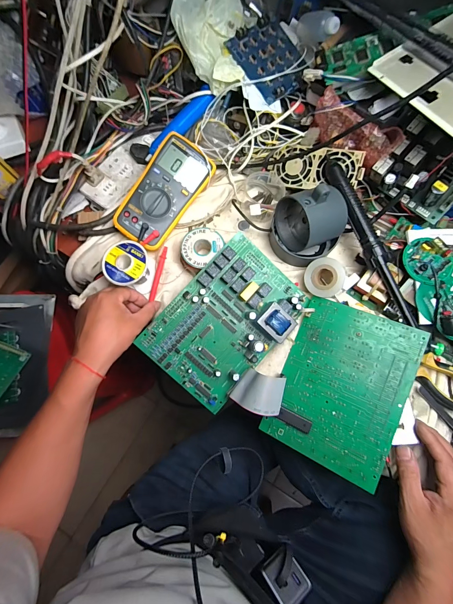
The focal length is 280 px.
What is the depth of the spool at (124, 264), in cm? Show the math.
Endpoints: (102, 257), (154, 275)
True size ≈ 8.3 cm
Size in pixels = √((154 − 102)² + (275 − 257)²) = 55 px
Distance from the camera = focal length × true size ÷ size in pixels = 280 × 8.3 ÷ 55 = 42.3 cm
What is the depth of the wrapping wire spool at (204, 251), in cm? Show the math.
Endpoints: (217, 232), (184, 266)
True size ≈ 7.6 cm
Size in pixels = √((217 − 184)² + (266 − 232)²) = 47 px
Distance from the camera = focal length × true size ÷ size in pixels = 280 × 7.6 ÷ 47 = 45.3 cm
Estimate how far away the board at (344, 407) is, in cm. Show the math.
Endpoints: (377, 315), (317, 463)
True size ≈ 22.3 cm
Size in pixels = √((377 − 317)² + (463 − 315)²) = 160 px
Distance from the camera = focal length × true size ÷ size in pixels = 280 × 22.3 ÷ 160 = 39.0 cm
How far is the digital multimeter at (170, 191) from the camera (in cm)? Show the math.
Endpoints: (195, 144), (130, 239)
True size ≈ 18.7 cm
Size in pixels = √((195 − 130)² + (239 − 144)²) = 115 px
Distance from the camera = focal length × true size ÷ size in pixels = 280 × 18.7 ÷ 115 = 45.5 cm
